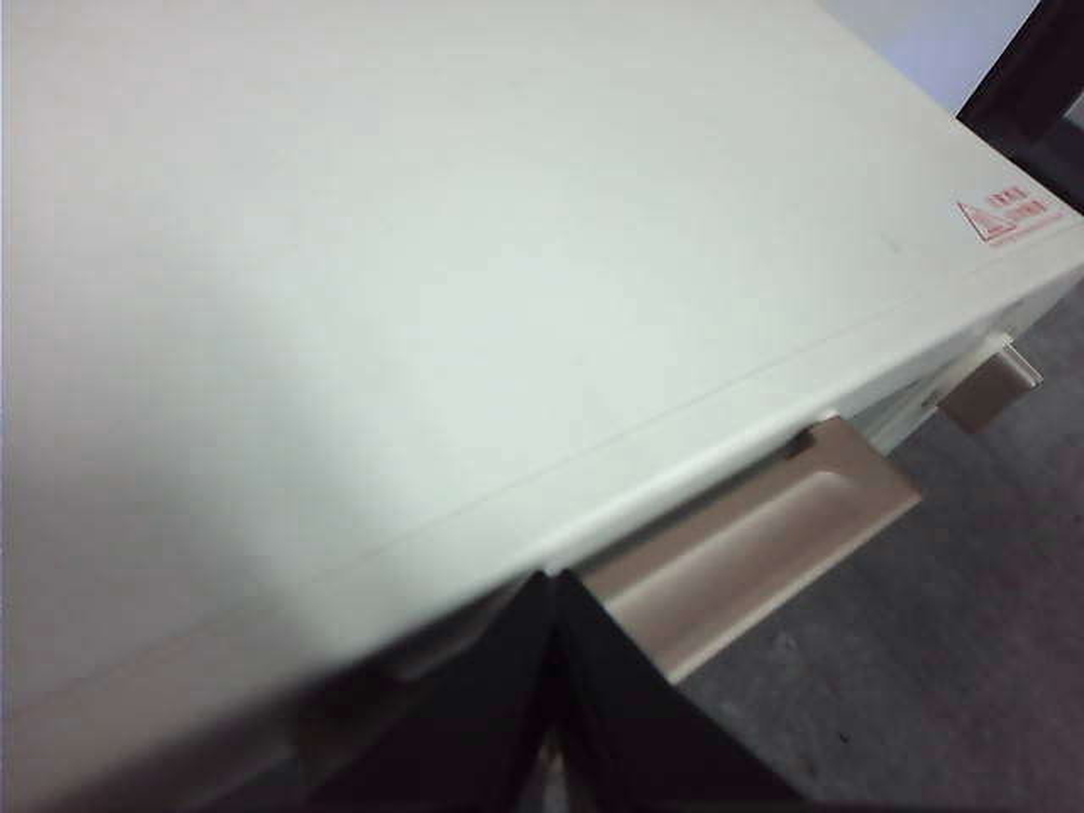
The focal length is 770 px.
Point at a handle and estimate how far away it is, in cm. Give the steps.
Position in the image: (763, 542)
Edges: (720, 497), (794, 596)
Span in pixels = sqrt((794 - 720)**2 + (596 - 497)**2) = 124 px
Actual span ~ 2.3 cm
Depth = focal length * actual span / span in pixels = 770 * 2.3 / 124 = 14.3 cm
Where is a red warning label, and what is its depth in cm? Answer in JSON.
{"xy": [1010, 212], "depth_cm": 23.3}
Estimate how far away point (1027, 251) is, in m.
0.220
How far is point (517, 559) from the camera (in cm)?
11.9
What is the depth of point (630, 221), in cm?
17.8
